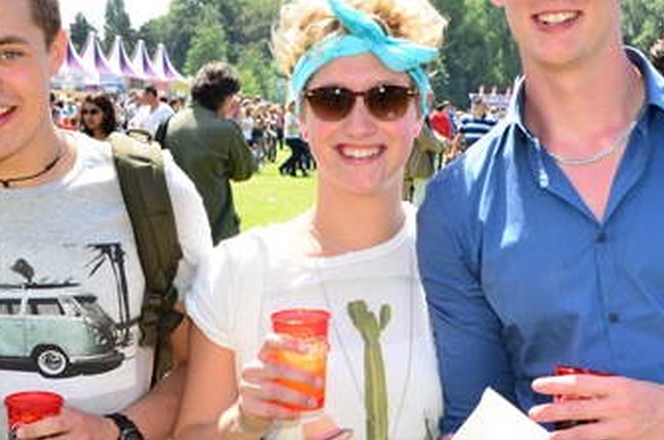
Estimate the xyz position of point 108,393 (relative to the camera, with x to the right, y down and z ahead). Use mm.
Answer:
(-632, 488, 2583)

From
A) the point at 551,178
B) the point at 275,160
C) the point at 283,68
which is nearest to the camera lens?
the point at 551,178

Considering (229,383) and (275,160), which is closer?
(229,383)

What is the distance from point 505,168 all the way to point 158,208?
968mm

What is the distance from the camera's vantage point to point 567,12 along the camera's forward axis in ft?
7.57

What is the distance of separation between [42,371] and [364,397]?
897 mm

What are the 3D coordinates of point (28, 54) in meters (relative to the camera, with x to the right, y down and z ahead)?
(-0.86, -0.47, 2.55)

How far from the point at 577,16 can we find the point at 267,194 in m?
19.6

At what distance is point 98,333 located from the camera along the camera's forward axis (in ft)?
8.37

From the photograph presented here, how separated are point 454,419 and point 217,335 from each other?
24.5 inches

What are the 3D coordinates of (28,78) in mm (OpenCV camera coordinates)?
(-859, -400, 2540)

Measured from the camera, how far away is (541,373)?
7.45 ft

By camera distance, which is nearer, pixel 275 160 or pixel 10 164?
pixel 10 164

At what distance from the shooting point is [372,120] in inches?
94.4

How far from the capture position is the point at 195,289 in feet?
8.03

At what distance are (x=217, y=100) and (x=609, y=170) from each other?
20.0 ft

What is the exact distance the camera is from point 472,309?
7.56 ft

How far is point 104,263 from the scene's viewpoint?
257cm

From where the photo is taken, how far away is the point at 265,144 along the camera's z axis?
32.7 metres

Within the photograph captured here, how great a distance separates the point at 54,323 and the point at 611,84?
5.25ft

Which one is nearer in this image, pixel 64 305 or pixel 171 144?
pixel 64 305

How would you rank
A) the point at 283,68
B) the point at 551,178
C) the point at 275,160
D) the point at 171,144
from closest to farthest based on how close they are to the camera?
the point at 551,178
the point at 283,68
the point at 171,144
the point at 275,160

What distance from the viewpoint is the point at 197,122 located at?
770cm
